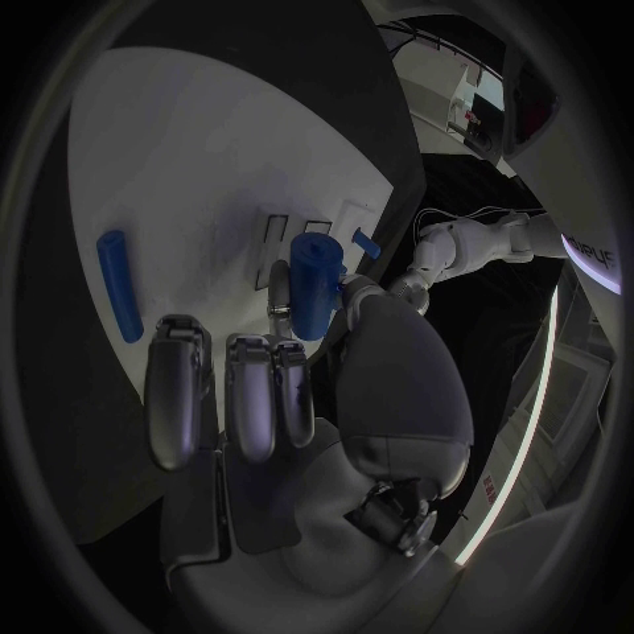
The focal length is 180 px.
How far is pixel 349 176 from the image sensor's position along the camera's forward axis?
17.3cm

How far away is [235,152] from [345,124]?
108 mm

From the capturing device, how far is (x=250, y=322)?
18.6 cm

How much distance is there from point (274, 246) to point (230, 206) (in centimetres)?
4.6

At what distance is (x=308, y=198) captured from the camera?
0.149 m

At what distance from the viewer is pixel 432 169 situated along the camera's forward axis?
3.024 ft

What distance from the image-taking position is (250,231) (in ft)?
0.401

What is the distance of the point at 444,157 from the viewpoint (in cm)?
87.5

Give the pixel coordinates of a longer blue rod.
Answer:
[119, 285]

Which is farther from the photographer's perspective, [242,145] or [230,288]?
[230,288]

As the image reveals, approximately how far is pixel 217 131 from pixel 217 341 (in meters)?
0.141

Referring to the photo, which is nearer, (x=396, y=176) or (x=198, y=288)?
(x=198, y=288)

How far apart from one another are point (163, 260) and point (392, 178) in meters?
0.341

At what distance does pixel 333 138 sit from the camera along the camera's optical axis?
0.413 feet

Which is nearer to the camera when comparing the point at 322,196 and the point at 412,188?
the point at 322,196

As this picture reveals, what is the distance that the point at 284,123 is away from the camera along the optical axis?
0.294 feet

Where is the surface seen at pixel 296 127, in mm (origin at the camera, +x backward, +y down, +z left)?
(-97, -106, 11)

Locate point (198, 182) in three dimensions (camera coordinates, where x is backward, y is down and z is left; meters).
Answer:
(-0.075, -0.058, 0.062)
